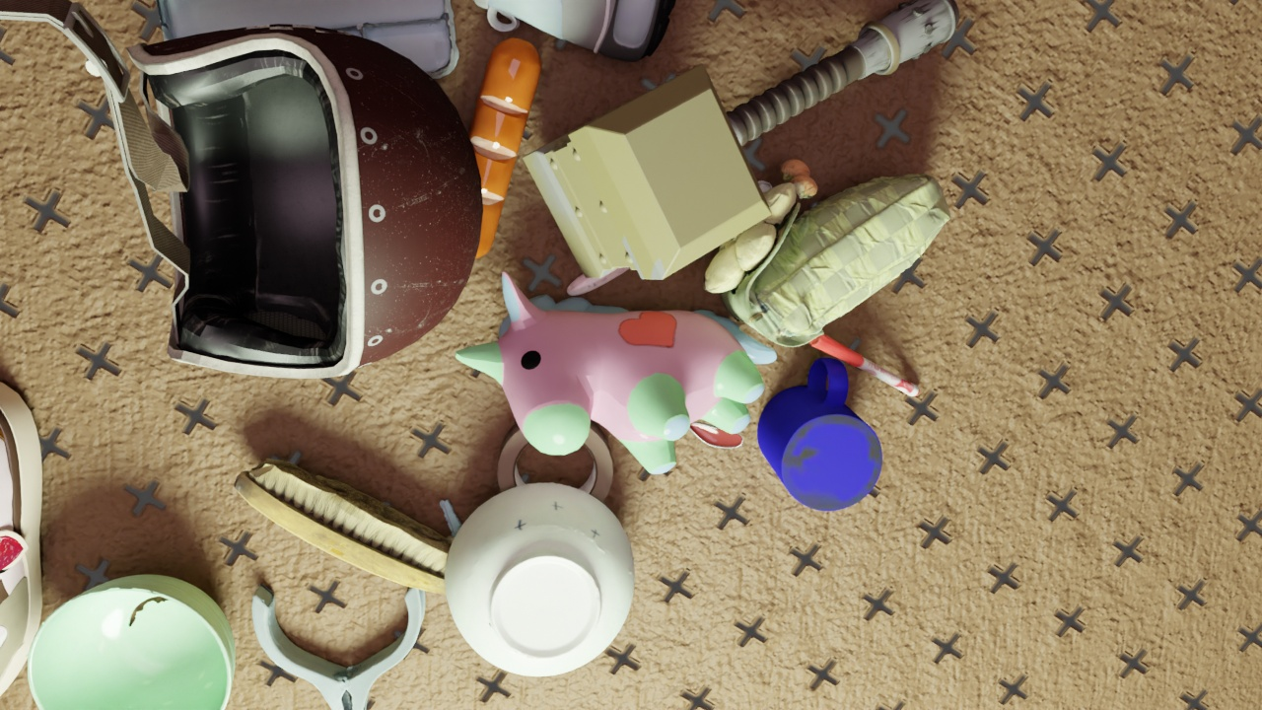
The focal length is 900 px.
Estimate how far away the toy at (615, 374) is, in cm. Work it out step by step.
Opposite edges: (456, 354), (749, 412)
True span across the view ≈ 22.8 cm
Span in the image = sqrt((749 - 456)^2 + (412 - 354)^2) = 299 px
Depth = focal length * true span / span in the image = 900 * 22.8 / 299 = 68.6 cm
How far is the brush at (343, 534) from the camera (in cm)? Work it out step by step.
Opposite edges: (238, 475), (444, 571)
True span across the view ≈ 18.3 cm
Span in the image = sqrt((444 - 238)^2 + (571 - 475)^2) = 227 px
Depth = focal length * true span / span in the image = 900 * 18.3 / 227 = 72.6 cm
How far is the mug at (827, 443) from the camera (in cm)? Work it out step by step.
Opposite edges: (811, 365), (870, 493)
True span across the view ≈ 11.3 cm
Span in the image = sqrt((870 - 811)^2 + (493 - 365)^2) = 141 px
Depth = focal length * true span / span in the image = 900 * 11.3 / 141 = 72.1 cm
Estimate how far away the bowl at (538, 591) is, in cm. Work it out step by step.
Opposite edges: (538, 483), (538, 677)
True span across the view ≈ 15.1 cm
Span in the image = 677 - 483 = 194 px
Depth = focal length * true span / span in the image = 900 * 15.1 / 194 = 70.1 cm
